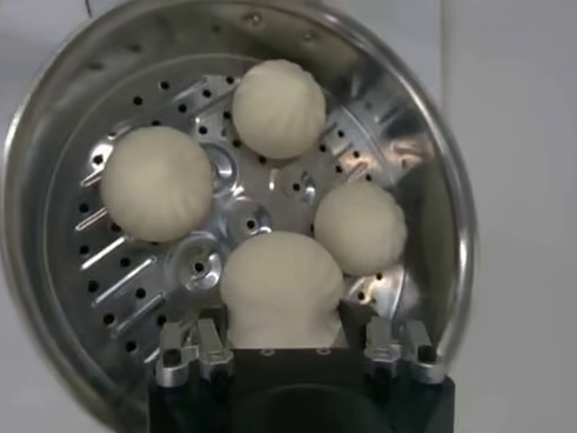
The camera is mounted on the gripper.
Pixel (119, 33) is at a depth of 23 cm.
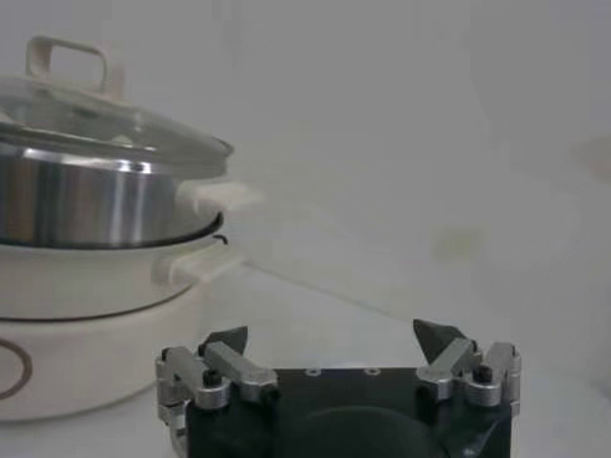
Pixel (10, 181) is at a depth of 25 cm.
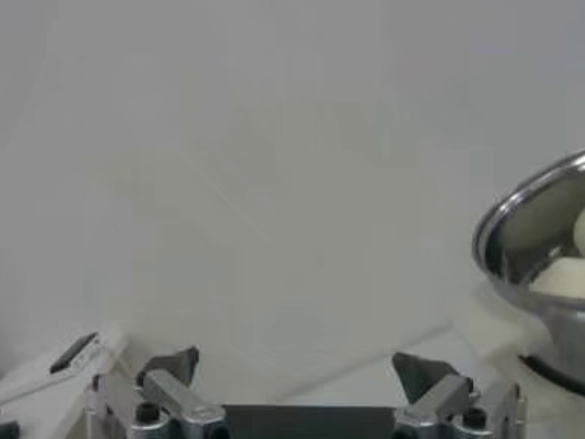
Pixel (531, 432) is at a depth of 48 cm.
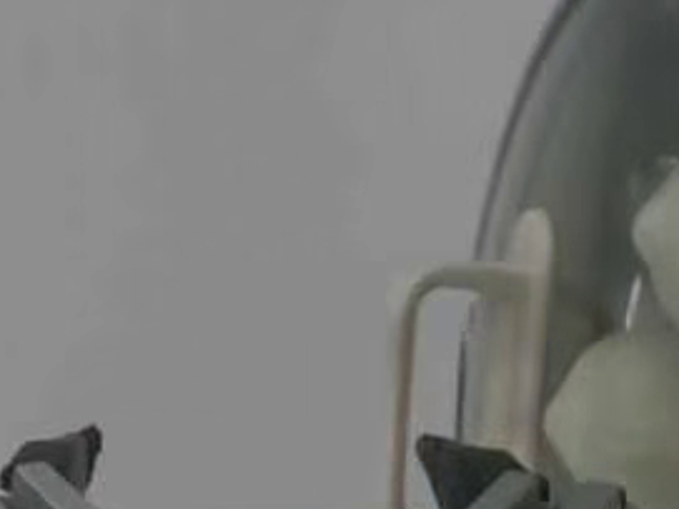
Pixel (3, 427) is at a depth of 58 cm.
